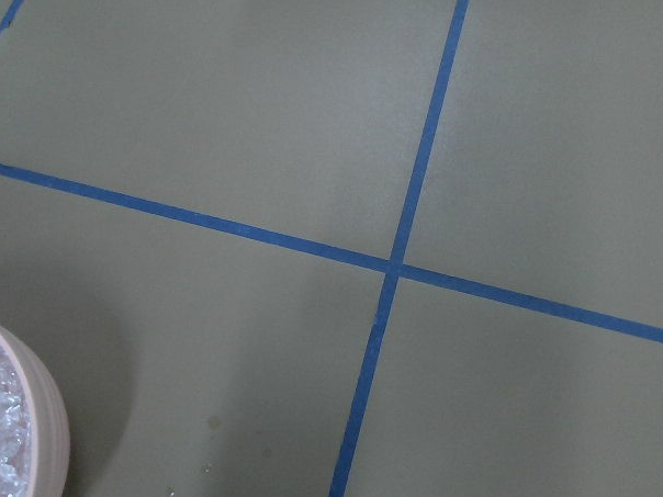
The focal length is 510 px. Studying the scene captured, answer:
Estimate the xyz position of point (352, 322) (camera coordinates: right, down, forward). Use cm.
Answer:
(1.6, 5.4, 37.3)

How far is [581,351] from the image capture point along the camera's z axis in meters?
0.358

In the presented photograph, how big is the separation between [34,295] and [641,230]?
465 millimetres

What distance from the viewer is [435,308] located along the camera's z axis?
0.372 m

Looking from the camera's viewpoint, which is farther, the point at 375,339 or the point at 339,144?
the point at 339,144

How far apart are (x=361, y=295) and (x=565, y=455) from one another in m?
0.175

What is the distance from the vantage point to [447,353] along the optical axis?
0.363 m

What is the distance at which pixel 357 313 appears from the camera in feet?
1.229

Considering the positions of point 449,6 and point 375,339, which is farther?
point 449,6

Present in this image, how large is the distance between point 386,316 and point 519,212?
0.131 metres

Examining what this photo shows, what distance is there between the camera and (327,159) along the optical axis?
1.346ft

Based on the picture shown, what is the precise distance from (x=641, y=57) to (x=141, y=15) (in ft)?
1.435

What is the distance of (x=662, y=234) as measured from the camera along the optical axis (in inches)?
14.87

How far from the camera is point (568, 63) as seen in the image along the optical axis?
1.386 ft

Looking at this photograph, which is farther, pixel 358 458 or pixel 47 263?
pixel 47 263

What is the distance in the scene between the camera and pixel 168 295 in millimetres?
386

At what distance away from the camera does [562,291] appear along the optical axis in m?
0.370

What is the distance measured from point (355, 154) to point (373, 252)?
84mm

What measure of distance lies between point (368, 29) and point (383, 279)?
225 millimetres

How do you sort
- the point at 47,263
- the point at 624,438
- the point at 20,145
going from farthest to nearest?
1. the point at 20,145
2. the point at 47,263
3. the point at 624,438

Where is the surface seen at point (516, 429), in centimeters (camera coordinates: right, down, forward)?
(12.6, 12.4, 34.7)

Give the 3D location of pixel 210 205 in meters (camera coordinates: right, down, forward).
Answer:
(-0.097, -0.034, 0.405)

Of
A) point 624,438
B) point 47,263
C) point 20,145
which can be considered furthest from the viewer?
point 20,145
